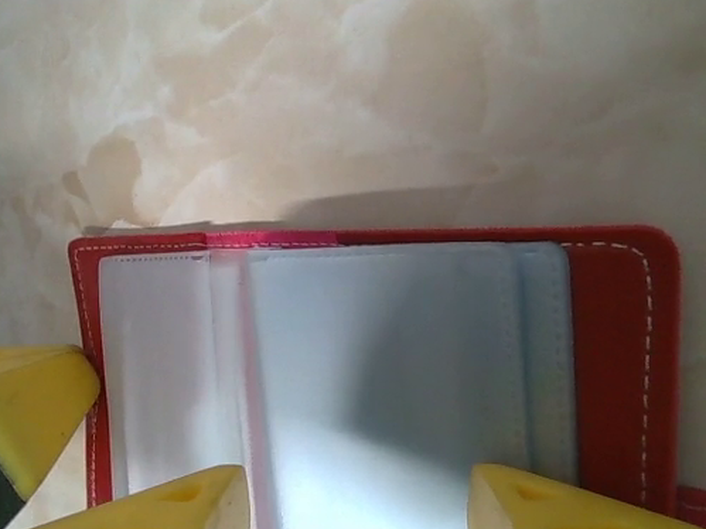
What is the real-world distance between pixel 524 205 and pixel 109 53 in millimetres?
120

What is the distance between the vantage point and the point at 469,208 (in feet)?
0.33

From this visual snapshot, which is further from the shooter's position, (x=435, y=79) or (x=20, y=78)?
(x=20, y=78)

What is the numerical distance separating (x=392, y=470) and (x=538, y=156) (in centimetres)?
6.2

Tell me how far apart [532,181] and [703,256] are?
0.090ft

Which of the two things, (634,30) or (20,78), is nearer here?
(634,30)

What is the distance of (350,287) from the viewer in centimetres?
10.5

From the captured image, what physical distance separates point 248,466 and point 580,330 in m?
0.09

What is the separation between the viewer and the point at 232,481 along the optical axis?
84mm

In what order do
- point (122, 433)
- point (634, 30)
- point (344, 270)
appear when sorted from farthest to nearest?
point (122, 433)
point (344, 270)
point (634, 30)

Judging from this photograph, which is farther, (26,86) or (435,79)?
(26,86)

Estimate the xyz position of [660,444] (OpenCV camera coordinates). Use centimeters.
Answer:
(4.7, 2.8, 8.4)

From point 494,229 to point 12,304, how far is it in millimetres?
185

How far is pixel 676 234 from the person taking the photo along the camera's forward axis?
8.1cm

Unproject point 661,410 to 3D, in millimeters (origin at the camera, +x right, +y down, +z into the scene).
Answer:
(47, 22, 84)

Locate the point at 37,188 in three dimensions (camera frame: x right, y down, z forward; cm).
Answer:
(-10.3, -2.5, 18.2)

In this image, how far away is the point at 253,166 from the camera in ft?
0.42

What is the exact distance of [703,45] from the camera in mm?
77

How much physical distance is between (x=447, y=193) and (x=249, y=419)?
69 mm

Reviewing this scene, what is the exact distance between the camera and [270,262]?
0.12m

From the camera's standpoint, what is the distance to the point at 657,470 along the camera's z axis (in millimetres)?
85

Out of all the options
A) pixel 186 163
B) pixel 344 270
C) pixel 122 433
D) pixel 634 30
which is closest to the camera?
pixel 634 30

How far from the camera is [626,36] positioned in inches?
3.22
